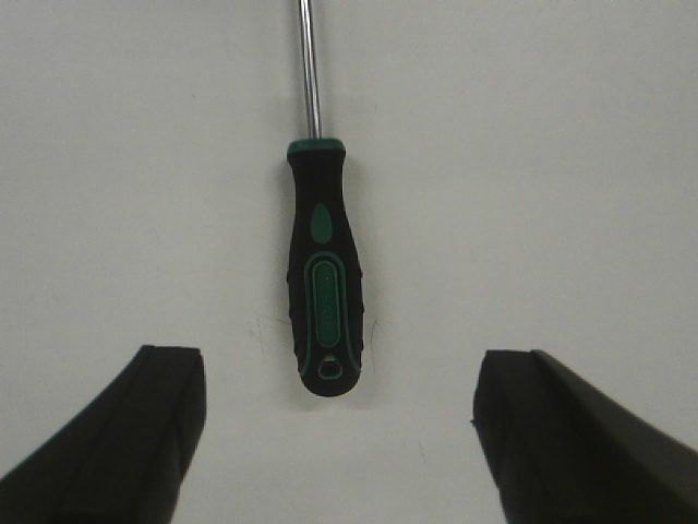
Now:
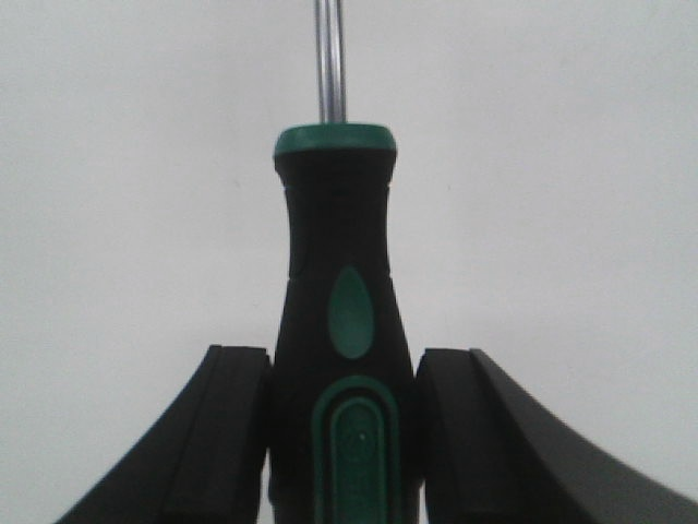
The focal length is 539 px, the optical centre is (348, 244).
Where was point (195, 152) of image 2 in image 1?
[141, 53]
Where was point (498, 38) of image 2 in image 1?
out of view
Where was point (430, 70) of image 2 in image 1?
out of view
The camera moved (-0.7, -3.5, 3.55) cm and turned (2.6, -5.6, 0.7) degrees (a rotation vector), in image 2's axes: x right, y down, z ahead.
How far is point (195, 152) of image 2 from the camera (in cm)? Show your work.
In image 1: (141, 53)
Lens distortion: small
Corrected for the turn = (141, 53) rotated by (-2.6, 5.6, -0.7) degrees = (200, 88)
Disparity in y = 88 - 152 = -64 px
Pixels from centre = 88 - 244 = -156 px
Depth = (focal length * move down - pixels from centre * move ahead) / disparity = (539 * (-3.5) - (-156) * 3.55) / (-64) = (-1886.5 - (-553.8)) / (-64) = -1332.7 / (-64) = 20.8 cm
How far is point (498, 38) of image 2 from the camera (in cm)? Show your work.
In image 1: out of view, so can't triangulate
Depth ≈ 20.8 cm
